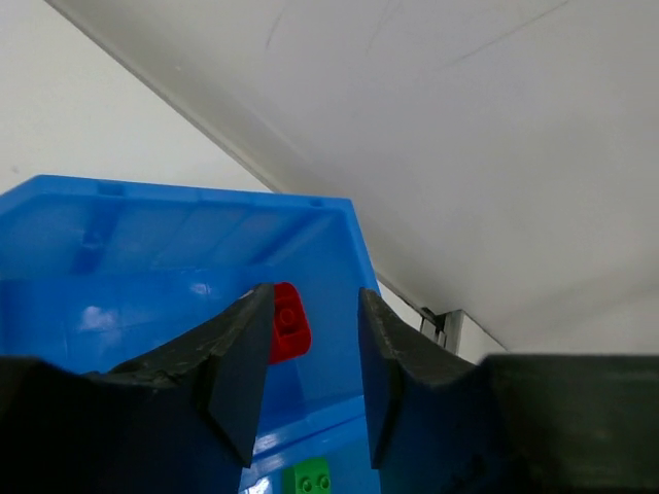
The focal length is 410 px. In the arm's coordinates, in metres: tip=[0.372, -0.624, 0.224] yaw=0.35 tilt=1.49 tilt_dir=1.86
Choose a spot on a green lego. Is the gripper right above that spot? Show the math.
Green lego: at (307, 478)
Where the gripper would land: (158, 396)
Error right in the picture ≈ 0.117 m
Error up in the picture ≈ -0.044 m
Picture right, in the arm's axes = (cos(yaw), sin(yaw)) = (cos(0.35), sin(0.35)) = (0.939, 0.343)
Picture up, in the arm's axes = (-sin(yaw), cos(yaw)) = (-0.343, 0.939)
Move = error right × picture right + error up × picture up = 0.117 × (0.939, 0.343) + (-0.044) × (-0.343, 0.939) = (0.125, -0.001) m
Goal = tip + move = (0.372, -0.624) + (0.125, -0.001) = (0.497, -0.625) m
Length of the move = √(0.125² + (-0.001)²) = 0.125 m
Lined up (within 0.02 m)? 0.125 ≥ 0.02, so no
